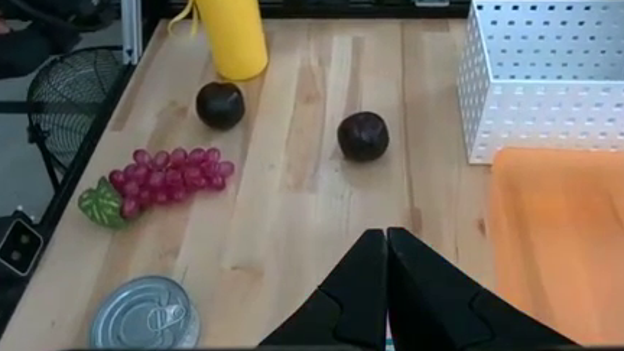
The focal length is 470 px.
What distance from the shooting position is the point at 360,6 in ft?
2.321

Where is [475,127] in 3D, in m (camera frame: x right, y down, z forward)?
(0.175, -0.051, 0.488)

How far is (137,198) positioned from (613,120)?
0.484 metres

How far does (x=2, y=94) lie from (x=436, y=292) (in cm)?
237.3

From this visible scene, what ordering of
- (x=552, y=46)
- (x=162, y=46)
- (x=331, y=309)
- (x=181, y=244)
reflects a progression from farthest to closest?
(x=162, y=46) > (x=552, y=46) > (x=181, y=244) > (x=331, y=309)

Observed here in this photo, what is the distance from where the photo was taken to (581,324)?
0.399m

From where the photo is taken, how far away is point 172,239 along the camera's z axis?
49.5 cm

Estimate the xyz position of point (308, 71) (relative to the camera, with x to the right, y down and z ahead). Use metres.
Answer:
(-0.004, -0.142, 0.645)

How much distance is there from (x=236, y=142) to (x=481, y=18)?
321mm

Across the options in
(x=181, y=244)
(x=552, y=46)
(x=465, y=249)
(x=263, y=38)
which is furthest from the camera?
(x=263, y=38)

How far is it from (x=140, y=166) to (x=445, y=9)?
485 mm

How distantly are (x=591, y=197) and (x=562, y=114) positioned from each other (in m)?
0.102

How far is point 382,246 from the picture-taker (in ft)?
0.308

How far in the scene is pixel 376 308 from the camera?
6.9 centimetres

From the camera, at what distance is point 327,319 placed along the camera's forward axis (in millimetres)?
65

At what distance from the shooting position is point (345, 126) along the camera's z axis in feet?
1.682

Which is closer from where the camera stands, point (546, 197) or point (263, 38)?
point (546, 197)

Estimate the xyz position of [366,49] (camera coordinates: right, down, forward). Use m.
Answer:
(0.078, -0.179, 0.666)

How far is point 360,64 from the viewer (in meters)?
0.646

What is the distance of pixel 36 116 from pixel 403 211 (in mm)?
1180

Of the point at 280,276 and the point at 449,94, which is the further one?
the point at 449,94

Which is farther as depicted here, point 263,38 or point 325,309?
point 263,38

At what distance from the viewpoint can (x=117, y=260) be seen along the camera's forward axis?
0.485 meters
